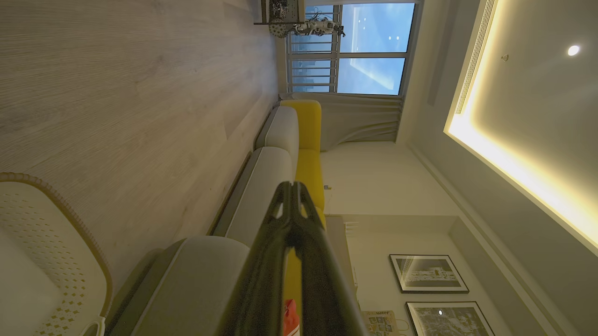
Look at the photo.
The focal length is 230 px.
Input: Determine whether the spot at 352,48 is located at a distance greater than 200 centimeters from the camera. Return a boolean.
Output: True
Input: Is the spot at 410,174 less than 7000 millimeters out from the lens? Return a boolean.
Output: True
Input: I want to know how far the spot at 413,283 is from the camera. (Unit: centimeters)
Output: 211.0 centimeters.
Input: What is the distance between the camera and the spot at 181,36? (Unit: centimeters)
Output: 89.3 centimeters.
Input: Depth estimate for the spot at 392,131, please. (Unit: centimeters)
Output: 400.1 centimeters.
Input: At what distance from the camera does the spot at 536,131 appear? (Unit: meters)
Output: 2.077 meters.
